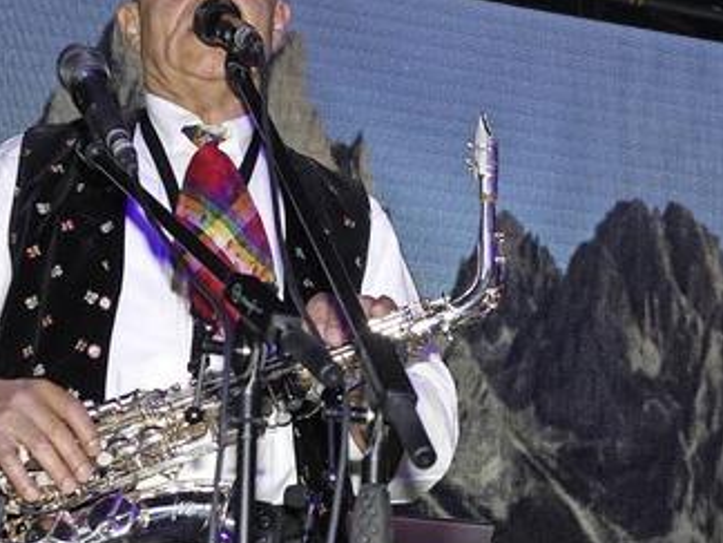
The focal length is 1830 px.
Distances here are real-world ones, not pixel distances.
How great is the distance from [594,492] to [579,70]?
1438mm

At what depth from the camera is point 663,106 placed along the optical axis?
630 cm

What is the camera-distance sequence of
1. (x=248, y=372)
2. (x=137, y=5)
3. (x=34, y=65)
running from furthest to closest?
(x=34, y=65) → (x=137, y=5) → (x=248, y=372)

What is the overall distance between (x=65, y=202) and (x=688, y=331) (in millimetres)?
3624

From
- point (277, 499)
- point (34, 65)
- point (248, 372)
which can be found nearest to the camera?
point (248, 372)

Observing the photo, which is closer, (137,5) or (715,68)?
(137,5)

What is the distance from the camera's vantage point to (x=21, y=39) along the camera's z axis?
218 inches

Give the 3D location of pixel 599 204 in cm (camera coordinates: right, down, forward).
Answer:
(80, -22, 613)

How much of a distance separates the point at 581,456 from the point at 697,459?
1.40 feet

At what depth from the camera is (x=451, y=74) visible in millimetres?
6023

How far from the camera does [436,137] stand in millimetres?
5930

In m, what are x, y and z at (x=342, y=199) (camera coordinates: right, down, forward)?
(-0.03, -0.12, 3.12)

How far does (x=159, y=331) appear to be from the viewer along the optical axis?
2840mm

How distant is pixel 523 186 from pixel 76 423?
375cm

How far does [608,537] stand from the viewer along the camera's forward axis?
19.3ft

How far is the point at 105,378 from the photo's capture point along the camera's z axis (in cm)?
279

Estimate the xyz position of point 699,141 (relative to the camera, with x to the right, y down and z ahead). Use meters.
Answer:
(1.17, -0.45, 6.32)

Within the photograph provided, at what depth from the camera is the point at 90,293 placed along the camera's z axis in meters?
2.80

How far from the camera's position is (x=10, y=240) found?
9.39 ft

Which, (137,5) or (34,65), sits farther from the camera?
(34,65)

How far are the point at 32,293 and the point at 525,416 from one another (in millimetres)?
3243

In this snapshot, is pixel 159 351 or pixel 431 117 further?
pixel 431 117

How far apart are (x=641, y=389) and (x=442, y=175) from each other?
976mm
